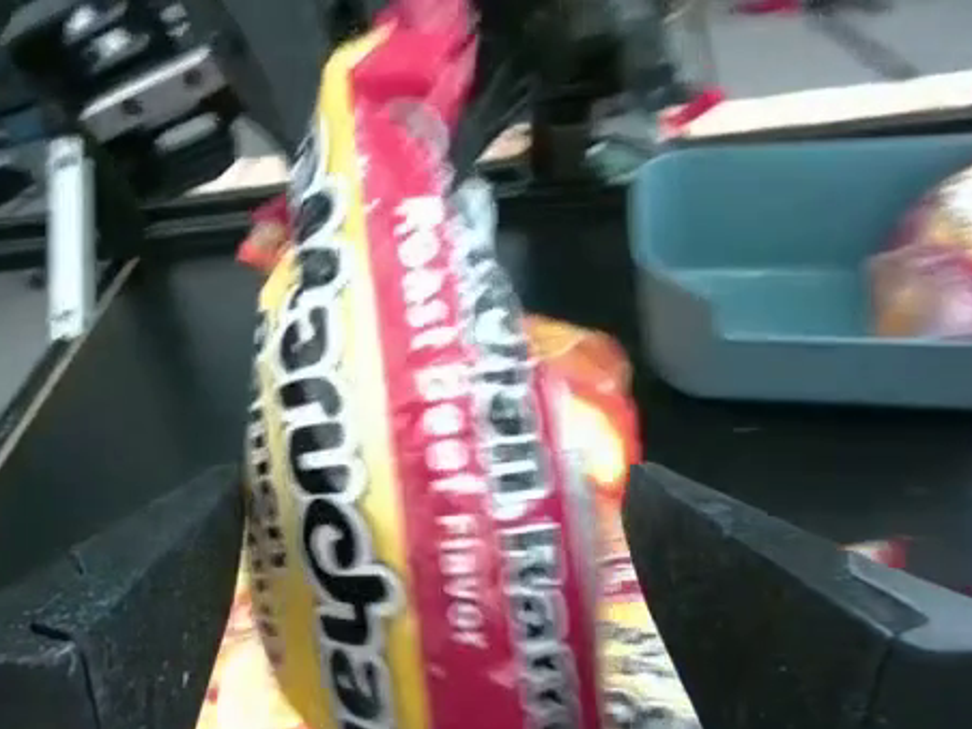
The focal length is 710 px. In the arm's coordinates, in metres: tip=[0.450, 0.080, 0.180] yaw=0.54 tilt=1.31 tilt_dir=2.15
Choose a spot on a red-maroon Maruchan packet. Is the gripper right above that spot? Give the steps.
Red-maroon Maruchan packet: pixel (424, 568)
Going straight down, the gripper lands at: (459, 505)
Offset right in the picture ≈ -0.005 m
Offset up in the picture ≈ -0.020 m
Picture right, in the arm's axes = (cos(yaw), sin(yaw)) = (cos(0.54), sin(0.54)) = (0.858, 0.514)
Picture up, in the arm's axes = (-sin(yaw), cos(yaw)) = (-0.514, 0.858)
Move = offset right × picture right + offset up × picture up = -0.005 × (0.858, 0.514) + (-0.020) × (-0.514, 0.858) = (0.006, -0.020) m
Target = tip + move = (0.450, 0.080) + (0.006, -0.020) = (0.456, 0.060) m
Distance to move = √(0.006² + (-0.020)²) = 0.021 m
Lined up (within 0.02 m)? 0.021 ≥ 0.02, so no
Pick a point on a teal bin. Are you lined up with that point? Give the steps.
Teal bin: pixel (764, 218)
Going straight down, the gripper lands at: (459, 505)
Offset right in the picture ≈ 0.187 m
Offset up in the picture ≈ 0.306 m
Picture right, in the arm's axes = (cos(yaw), sin(yaw)) = (cos(0.54), sin(0.54)) = (0.858, 0.514)
Picture up, in the arm's axes = (-sin(yaw), cos(yaw)) = (-0.514, 0.858)
Move = offset right × picture right + offset up × picture up = 0.187 × (0.858, 0.514) + 0.306 × (-0.514, 0.858) = (0.003, 0.359) m
Target = tip + move = (0.450, 0.080) + (0.003, 0.359) = (0.453, 0.439) m
Distance to move = √(0.003² + 0.359²) = 0.359 m
Lined up (within 0.02 m)? 0.359 ≥ 0.02, so no
